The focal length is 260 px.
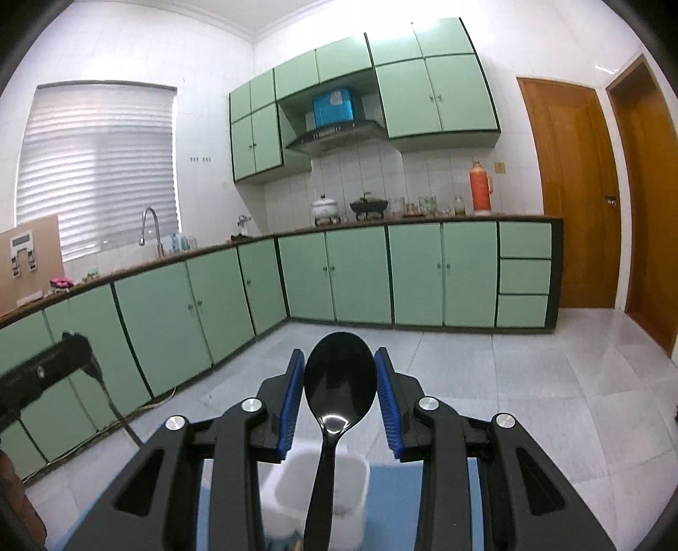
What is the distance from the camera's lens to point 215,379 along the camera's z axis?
4.667 feet

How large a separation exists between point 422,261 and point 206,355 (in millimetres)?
1511

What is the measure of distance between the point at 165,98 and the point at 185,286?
5.726ft

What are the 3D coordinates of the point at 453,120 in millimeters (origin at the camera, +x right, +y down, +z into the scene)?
(746, -1096, 1316)

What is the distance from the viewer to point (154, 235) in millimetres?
1576

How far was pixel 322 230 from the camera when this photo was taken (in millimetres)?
1883

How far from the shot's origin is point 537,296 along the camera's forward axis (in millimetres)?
1311

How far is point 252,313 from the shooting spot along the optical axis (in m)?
1.865

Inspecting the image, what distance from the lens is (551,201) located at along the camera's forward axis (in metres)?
1.487

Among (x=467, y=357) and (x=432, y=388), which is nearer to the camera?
(x=432, y=388)

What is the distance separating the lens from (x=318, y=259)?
1.971 m

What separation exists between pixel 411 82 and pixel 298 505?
2.060 meters

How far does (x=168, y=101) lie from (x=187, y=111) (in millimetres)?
239

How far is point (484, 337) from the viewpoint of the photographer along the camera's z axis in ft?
4.958

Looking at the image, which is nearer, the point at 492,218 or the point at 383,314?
the point at 492,218

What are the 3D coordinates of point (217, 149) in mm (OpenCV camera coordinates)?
(-1163, -1329, 2035)

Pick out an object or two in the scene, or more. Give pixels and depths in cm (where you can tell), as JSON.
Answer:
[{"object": "blue mat", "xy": [393, 509], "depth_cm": 21.8}, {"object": "white holder", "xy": [351, 519]}]

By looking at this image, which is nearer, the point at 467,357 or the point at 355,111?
the point at 467,357
